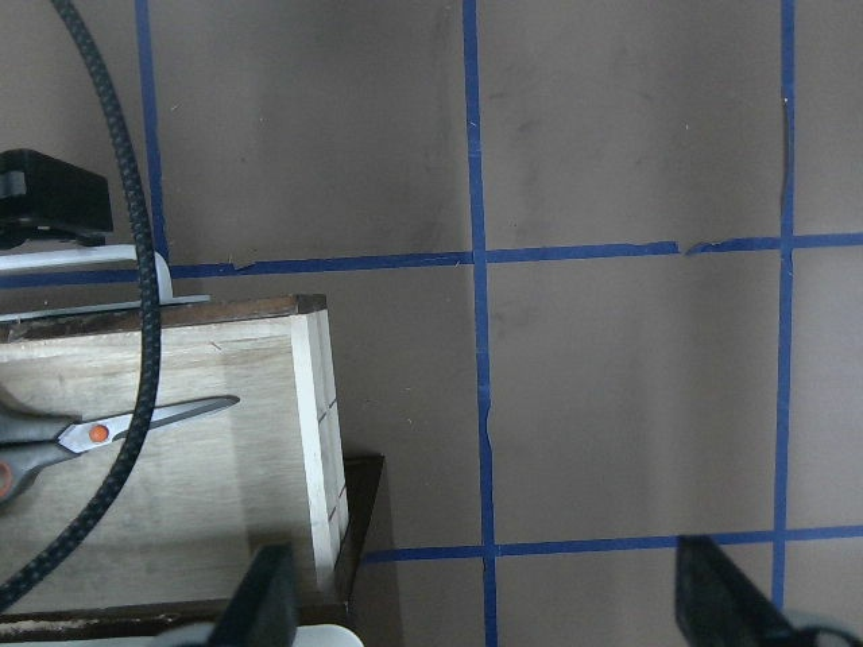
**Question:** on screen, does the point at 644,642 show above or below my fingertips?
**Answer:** In the camera image, the point at 644,642 is below the fingertips.

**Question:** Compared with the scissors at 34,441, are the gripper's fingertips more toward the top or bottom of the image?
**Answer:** The gripper's fingertips are closer to the bottom edge than the scissors at 34,441.

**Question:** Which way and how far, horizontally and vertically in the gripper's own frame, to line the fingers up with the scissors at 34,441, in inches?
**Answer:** It's 9.7 inches left and 1.2 inches down in the gripper's frame.

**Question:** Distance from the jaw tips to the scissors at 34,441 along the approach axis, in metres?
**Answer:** The scissors at 34,441 is 0.199 metres ahead.

